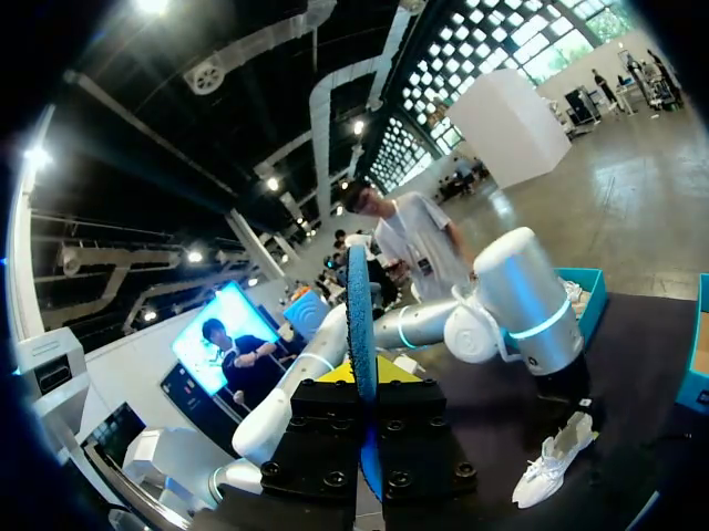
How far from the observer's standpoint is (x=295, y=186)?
659.1cm

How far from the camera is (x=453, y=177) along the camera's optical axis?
6624 mm

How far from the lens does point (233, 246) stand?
6032 millimetres

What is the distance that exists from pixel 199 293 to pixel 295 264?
10.295 ft

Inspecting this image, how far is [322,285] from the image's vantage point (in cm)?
571.6

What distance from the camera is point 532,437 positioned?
0.389 metres

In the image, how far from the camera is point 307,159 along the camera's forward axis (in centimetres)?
596.1

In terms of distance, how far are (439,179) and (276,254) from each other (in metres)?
5.696

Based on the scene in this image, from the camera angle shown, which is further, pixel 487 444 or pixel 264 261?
pixel 264 261

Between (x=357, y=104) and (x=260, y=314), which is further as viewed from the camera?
(x=357, y=104)

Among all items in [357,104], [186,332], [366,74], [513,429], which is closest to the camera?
[513,429]

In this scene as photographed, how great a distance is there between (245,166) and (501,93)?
19.589 ft

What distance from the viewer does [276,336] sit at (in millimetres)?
1837

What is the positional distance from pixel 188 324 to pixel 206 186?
380.9cm

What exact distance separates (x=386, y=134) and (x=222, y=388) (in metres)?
7.821

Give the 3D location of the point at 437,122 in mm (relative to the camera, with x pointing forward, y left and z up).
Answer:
(5717, -1991, 4473)

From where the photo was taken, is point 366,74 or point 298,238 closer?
point 366,74

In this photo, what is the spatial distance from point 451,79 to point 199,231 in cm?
760.6

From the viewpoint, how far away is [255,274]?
20.440 feet

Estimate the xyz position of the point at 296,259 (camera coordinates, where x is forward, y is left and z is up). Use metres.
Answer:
(6.904, 2.265, 0.385)

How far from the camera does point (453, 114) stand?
15.749 ft

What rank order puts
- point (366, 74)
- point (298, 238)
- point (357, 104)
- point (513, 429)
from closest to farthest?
point (513, 429), point (366, 74), point (357, 104), point (298, 238)

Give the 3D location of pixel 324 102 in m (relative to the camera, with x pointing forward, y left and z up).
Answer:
(4.152, 1.037, 3.814)
